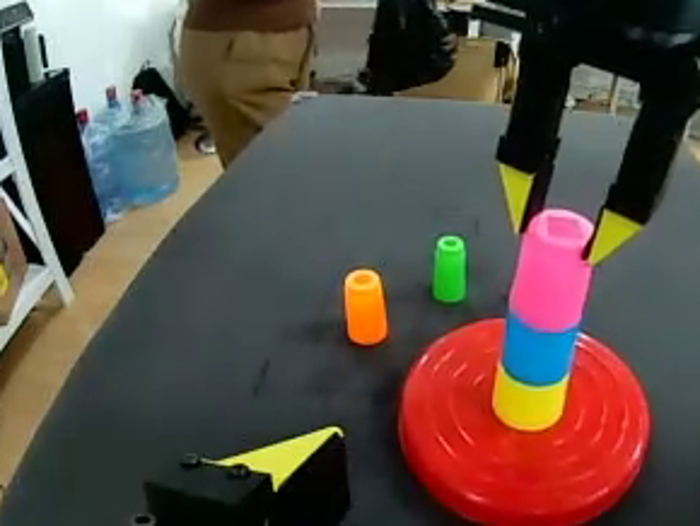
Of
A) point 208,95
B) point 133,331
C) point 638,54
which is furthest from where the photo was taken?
point 208,95

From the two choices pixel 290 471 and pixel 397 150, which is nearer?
pixel 290 471

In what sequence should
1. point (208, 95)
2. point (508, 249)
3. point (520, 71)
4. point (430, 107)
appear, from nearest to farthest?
1. point (520, 71)
2. point (508, 249)
3. point (430, 107)
4. point (208, 95)

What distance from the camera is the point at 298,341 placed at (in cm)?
41.6

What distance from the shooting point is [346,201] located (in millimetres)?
592

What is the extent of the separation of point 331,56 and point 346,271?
2728 millimetres

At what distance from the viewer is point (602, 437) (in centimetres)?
27.7

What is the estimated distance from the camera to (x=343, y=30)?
109.96 inches

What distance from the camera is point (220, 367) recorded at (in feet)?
1.307

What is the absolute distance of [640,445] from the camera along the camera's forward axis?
0.268 metres

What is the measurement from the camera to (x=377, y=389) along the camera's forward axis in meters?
0.366

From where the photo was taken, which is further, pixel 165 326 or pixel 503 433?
pixel 165 326

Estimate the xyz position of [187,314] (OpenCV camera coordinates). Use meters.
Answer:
(-0.153, 0.046, 0.453)

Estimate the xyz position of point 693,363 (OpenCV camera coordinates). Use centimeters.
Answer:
(27.2, 8.6, 33.8)

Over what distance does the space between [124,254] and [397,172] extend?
1.523 metres

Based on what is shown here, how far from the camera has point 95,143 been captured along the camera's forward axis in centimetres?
188.9

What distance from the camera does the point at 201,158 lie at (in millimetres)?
2461

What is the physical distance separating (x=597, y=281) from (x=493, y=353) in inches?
6.49

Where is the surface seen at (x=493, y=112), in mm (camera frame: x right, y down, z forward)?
(235, -258, 814)

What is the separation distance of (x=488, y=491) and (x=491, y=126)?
623mm

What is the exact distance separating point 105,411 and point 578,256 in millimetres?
365

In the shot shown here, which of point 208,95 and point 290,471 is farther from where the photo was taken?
point 208,95

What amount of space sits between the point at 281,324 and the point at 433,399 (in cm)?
16.2
